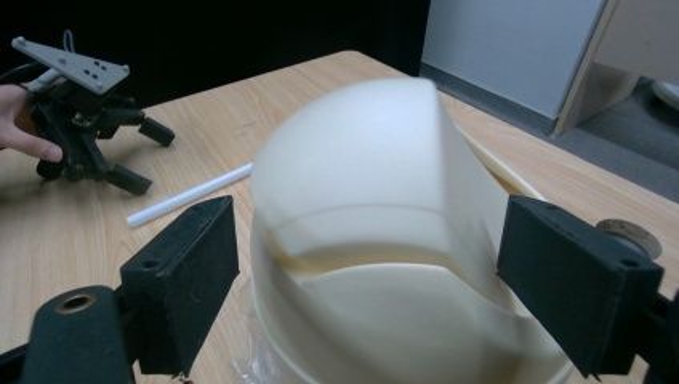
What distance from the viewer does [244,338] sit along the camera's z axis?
26.1 cm

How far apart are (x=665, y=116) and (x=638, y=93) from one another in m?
0.211

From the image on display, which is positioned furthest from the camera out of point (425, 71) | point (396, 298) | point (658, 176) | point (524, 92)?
point (425, 71)

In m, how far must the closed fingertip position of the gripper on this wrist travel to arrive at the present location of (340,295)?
0.030

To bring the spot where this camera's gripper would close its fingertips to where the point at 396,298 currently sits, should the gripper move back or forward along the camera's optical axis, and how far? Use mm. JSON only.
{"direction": "back", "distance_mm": 23}

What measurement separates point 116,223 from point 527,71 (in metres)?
1.562

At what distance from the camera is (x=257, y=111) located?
521mm

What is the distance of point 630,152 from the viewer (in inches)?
51.65

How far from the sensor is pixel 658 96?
4.858ft

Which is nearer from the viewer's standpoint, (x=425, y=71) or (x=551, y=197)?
(x=551, y=197)

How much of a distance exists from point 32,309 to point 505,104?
5.570 feet

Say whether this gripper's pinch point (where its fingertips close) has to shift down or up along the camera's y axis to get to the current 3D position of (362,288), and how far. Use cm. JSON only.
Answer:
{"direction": "down", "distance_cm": 1.9}

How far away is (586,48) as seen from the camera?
3.989 ft

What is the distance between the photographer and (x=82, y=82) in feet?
1.095

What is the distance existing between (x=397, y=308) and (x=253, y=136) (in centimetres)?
41.4

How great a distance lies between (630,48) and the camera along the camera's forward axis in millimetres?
1127

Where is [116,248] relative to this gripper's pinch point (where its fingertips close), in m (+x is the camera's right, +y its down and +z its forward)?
(-0.223, 0.048, 0.220)

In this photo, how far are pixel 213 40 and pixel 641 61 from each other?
1.438 m

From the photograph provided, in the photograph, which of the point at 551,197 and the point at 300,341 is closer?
the point at 300,341

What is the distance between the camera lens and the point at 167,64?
3.959 ft

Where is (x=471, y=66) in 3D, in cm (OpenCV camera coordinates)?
(62.7, -59.2, 163.8)

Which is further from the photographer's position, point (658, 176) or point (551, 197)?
point (658, 176)

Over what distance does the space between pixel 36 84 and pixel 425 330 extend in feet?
1.354

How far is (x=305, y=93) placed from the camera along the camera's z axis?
553 mm

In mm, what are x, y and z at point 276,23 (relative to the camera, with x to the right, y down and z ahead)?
(-243, -656, 1348)

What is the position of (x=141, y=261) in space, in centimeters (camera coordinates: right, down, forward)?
(-3.7, 1.3, 6.5)

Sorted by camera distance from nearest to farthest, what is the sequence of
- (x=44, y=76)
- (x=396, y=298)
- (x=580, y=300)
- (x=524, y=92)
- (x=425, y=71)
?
(x=580, y=300) < (x=396, y=298) < (x=44, y=76) < (x=524, y=92) < (x=425, y=71)
